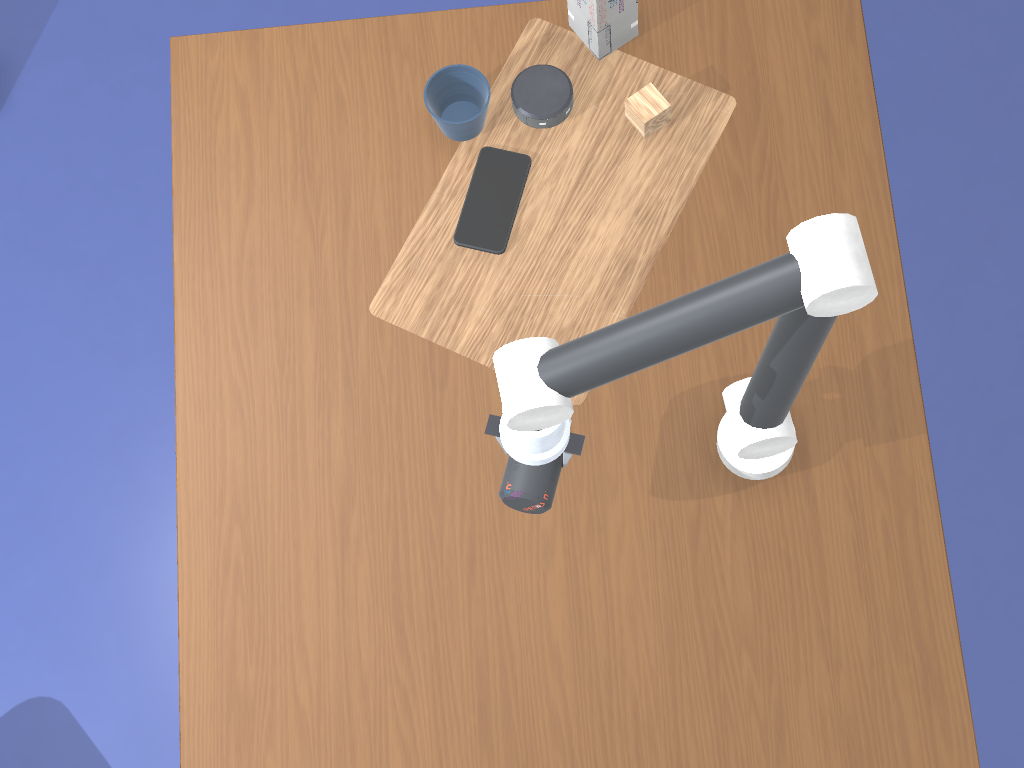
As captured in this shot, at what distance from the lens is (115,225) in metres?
3.496

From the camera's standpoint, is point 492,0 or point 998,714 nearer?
point 998,714

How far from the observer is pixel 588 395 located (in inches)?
101.05

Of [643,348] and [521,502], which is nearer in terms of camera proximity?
[643,348]

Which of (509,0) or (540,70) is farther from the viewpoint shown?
(509,0)

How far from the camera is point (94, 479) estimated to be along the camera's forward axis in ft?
10.934

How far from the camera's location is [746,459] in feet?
8.157

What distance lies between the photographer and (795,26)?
2.735m

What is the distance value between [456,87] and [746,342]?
0.533 m

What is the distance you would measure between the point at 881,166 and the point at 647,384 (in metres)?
0.443

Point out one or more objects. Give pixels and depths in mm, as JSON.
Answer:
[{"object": "phone", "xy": [492, 200], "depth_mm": 2663}, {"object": "cup", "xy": [458, 100], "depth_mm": 2722}]

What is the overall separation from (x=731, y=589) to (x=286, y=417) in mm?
619

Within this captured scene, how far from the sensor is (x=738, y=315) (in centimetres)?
204.6

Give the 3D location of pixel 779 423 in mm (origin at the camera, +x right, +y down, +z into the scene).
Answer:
(323, 48, 2385)

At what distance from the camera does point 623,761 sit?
2400 mm

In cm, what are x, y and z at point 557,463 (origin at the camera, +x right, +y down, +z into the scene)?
(5.5, 9.6, 239.4)

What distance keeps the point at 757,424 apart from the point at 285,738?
69.7 centimetres

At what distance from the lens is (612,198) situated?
8.734 ft
